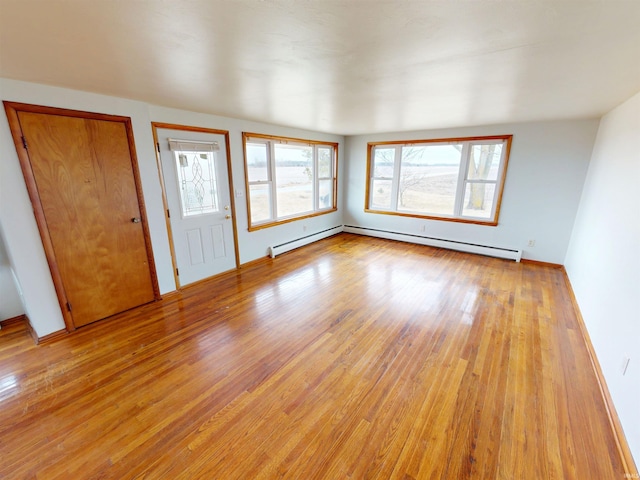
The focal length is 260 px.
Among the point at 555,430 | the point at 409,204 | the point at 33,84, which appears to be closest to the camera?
the point at 555,430

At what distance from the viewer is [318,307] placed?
304 centimetres

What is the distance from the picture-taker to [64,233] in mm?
2430

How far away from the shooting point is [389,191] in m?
5.75

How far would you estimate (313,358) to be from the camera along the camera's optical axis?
223cm

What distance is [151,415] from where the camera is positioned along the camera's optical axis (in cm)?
172

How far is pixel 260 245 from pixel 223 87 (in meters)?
2.69

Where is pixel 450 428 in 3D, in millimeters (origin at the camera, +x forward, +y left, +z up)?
(1632, -811, -1172)

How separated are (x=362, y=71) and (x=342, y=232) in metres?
4.82

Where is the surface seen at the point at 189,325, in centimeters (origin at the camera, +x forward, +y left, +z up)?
(270, 134, -88)

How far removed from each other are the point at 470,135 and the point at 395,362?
419 cm

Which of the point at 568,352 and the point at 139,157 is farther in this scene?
the point at 139,157

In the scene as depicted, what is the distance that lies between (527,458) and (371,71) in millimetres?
2525

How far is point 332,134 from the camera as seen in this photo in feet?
18.4

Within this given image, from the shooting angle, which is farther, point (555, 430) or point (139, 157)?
point (139, 157)

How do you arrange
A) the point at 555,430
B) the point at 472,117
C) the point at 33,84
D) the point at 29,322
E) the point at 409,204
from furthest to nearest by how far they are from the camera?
1. the point at 409,204
2. the point at 472,117
3. the point at 29,322
4. the point at 33,84
5. the point at 555,430

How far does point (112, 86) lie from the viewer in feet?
7.20

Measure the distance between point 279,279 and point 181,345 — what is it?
163 cm

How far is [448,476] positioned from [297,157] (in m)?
4.79

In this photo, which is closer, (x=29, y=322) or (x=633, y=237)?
(x=633, y=237)

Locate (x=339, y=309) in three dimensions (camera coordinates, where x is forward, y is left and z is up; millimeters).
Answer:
(2996, -223, -793)

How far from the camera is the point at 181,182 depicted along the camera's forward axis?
10.8ft

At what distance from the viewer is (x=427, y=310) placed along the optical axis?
2980mm
